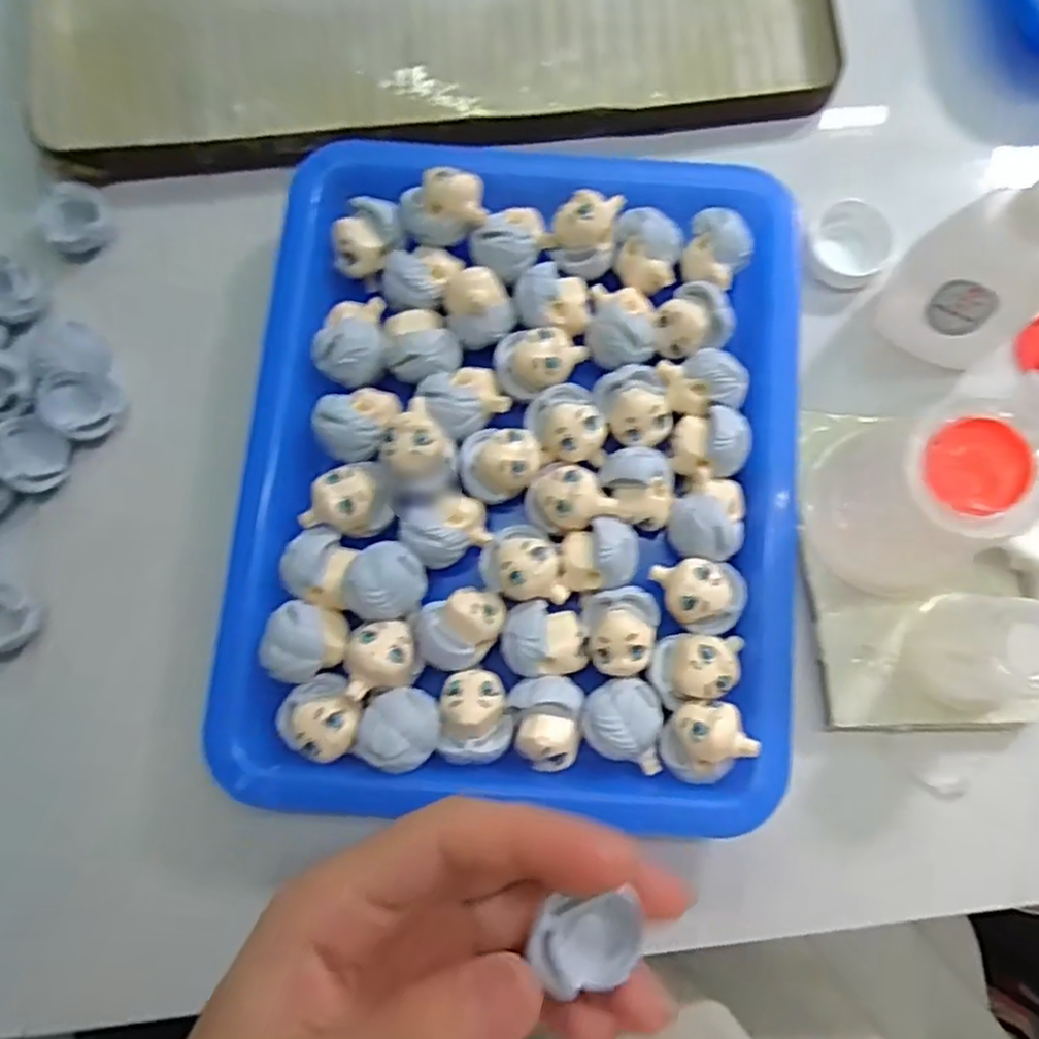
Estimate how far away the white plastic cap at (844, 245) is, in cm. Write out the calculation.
Edge pixels: (849, 199), (849, 291)
Physical size: about 3.4 cm
Size in pixels = 291 - 199 = 92 px
Focal length: about 730 px
Distance = focal length * physical size / size in pixels = 730 * 3.4 / 92 = 27.0 cm
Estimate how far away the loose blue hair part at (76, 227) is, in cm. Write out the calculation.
Edge pixels: (76, 182), (76, 263)
Physical size: about 3.0 cm
Size in pixels = 263 - 182 = 81 px
Distance = focal length * physical size / size in pixels = 730 * 3.0 / 81 = 27.0 cm
